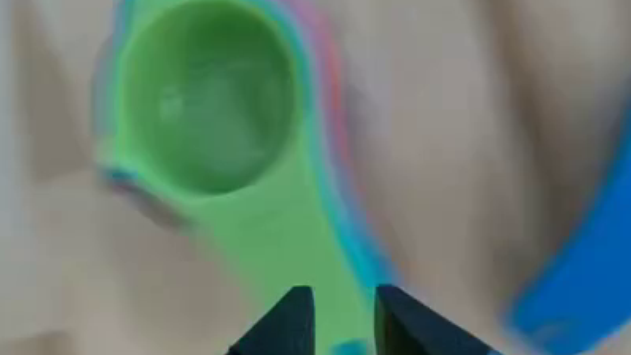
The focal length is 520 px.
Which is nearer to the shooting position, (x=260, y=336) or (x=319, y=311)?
(x=260, y=336)

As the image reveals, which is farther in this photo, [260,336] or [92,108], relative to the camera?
[92,108]

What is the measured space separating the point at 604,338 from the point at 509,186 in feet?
0.21

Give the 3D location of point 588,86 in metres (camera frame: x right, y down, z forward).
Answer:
(0.105, -0.035, 0.203)

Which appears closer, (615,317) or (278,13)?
(278,13)

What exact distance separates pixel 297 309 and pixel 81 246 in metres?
0.18

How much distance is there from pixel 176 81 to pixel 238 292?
0.09 metres

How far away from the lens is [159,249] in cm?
23.0

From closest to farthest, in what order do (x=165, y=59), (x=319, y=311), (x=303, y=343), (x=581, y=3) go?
(x=303, y=343) → (x=319, y=311) → (x=165, y=59) → (x=581, y=3)

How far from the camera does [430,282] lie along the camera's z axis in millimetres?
209

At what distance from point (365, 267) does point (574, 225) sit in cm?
9.8

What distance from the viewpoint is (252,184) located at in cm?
15.4

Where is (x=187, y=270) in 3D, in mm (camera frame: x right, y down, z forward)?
(-58, 42, 227)

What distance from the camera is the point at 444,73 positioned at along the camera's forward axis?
0.21 meters

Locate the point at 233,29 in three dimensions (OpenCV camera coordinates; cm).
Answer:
(-2.7, -4.8, 17.1)

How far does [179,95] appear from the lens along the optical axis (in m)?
0.19

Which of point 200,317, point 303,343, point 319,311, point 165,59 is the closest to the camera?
point 303,343

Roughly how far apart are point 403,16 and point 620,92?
0.289 ft

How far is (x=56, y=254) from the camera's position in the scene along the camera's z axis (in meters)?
0.24

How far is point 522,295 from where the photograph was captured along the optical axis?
20.1cm

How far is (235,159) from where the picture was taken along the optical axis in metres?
0.17

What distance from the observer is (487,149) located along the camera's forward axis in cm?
20.8

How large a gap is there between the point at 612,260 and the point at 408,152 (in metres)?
0.08
